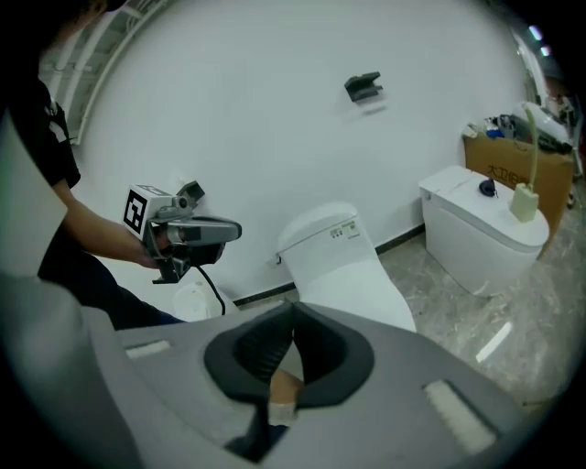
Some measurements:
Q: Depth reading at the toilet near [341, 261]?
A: ~58.8 centimeters
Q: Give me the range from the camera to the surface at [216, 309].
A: ~82.0 centimeters
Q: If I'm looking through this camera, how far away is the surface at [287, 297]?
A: ~114.7 centimeters
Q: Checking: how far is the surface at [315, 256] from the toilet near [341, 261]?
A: ~11.9 centimeters
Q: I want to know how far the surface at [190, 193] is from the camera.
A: ~68.8 centimeters
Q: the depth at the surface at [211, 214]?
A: ~83.4 centimeters
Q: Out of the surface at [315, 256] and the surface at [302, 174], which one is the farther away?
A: the surface at [302, 174]
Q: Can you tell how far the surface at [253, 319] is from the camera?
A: ~7.5 centimeters
